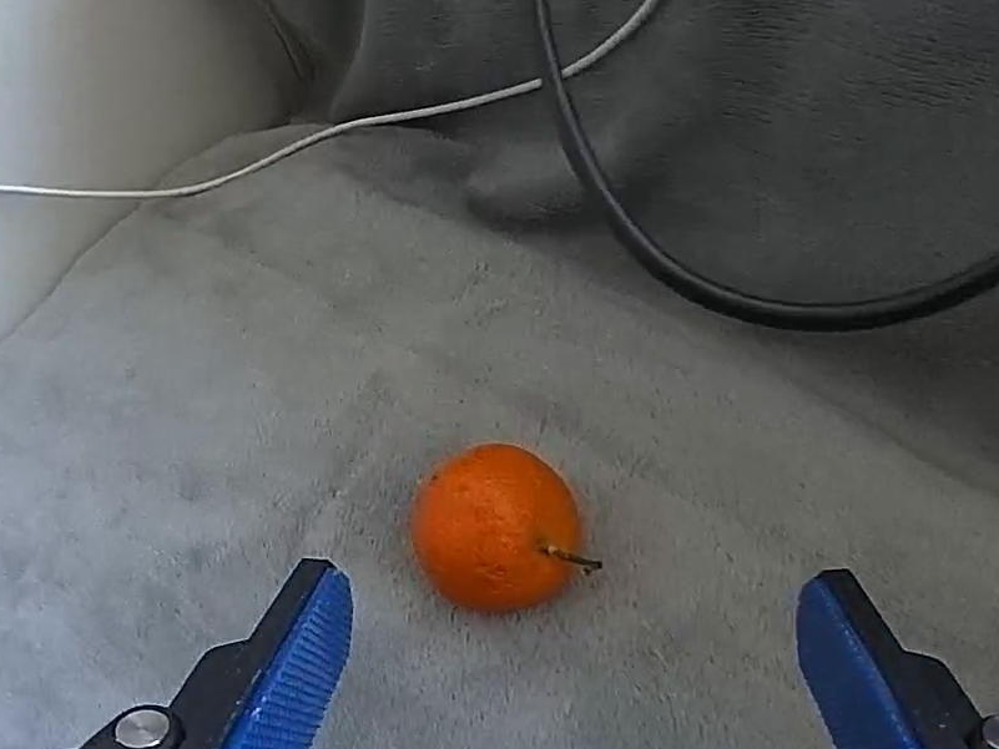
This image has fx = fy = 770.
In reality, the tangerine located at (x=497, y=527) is 3.5cm wide.
